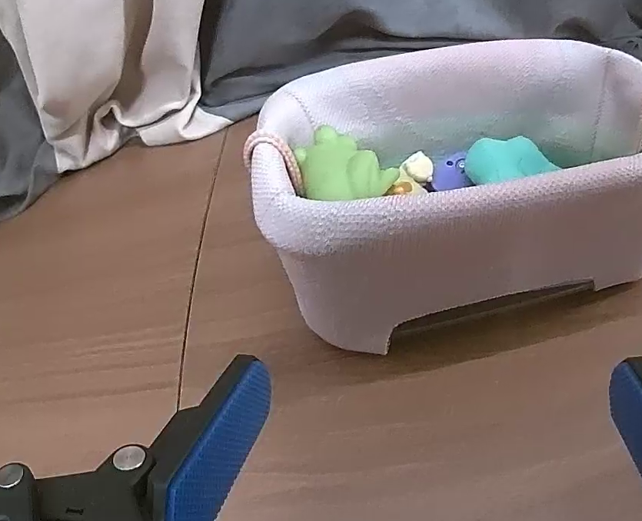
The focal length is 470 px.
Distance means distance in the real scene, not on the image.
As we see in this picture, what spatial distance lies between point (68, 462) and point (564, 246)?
317mm

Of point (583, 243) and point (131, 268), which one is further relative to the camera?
point (131, 268)

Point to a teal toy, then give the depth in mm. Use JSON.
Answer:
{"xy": [510, 160], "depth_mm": 256}

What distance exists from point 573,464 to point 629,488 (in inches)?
1.22

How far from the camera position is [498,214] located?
0.18m

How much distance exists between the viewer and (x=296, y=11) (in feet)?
1.40

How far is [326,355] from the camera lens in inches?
10.74

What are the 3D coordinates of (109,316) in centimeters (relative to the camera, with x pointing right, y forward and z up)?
(-16.4, 33.7, -4.4)

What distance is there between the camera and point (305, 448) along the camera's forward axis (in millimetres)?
234

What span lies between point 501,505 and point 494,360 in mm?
83

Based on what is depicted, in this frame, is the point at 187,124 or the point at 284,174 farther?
the point at 187,124

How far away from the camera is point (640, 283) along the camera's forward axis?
24.9cm

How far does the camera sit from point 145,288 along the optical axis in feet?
1.15

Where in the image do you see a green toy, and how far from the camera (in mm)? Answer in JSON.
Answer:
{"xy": [341, 174], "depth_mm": 225}

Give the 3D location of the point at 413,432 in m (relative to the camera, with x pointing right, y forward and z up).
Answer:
(0.043, 0.226, -0.087)

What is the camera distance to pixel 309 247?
7.54 inches

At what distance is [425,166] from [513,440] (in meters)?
0.17

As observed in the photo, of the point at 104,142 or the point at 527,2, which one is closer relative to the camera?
the point at 527,2

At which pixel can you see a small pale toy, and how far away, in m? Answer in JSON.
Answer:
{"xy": [416, 168], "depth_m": 0.281}

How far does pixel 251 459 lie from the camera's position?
236 mm
